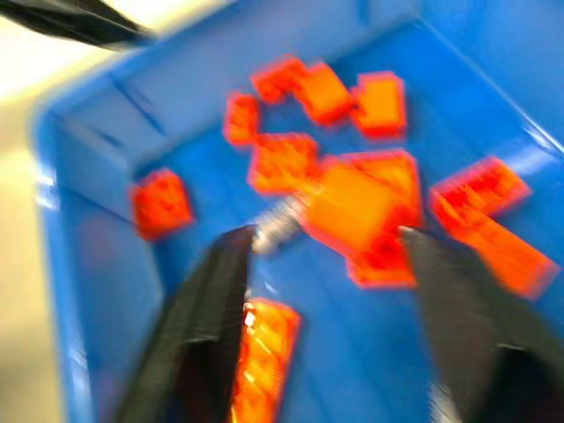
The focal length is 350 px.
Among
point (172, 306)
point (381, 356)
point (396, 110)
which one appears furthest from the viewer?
point (396, 110)

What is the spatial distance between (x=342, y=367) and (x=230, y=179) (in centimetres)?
12.0

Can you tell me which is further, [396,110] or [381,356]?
[396,110]

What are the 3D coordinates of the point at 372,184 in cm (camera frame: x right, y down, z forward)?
(4.1, -1.1, 14.9)

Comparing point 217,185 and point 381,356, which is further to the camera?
point 217,185

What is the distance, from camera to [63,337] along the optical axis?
0.431 ft

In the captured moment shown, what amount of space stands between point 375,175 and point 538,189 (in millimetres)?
75

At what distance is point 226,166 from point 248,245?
134 millimetres

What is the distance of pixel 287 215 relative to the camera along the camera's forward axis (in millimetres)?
187

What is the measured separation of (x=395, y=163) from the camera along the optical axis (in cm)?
17.6

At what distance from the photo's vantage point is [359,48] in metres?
0.229

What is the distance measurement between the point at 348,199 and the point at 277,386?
89mm

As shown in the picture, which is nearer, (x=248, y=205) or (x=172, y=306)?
(x=172, y=306)

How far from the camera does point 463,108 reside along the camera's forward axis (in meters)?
0.191

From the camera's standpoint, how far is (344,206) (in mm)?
148

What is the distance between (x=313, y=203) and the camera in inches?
6.06

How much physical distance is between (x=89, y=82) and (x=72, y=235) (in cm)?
9.0

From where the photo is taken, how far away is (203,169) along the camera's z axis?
22.1cm

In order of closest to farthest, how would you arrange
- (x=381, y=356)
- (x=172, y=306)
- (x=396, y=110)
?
1. (x=172, y=306)
2. (x=381, y=356)
3. (x=396, y=110)

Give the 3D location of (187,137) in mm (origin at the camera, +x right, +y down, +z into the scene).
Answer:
(-61, -50, 235)

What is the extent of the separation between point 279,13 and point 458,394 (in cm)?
20.5

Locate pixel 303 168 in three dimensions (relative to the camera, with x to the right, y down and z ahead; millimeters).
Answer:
(14, -24, 196)

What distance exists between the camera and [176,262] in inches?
7.84
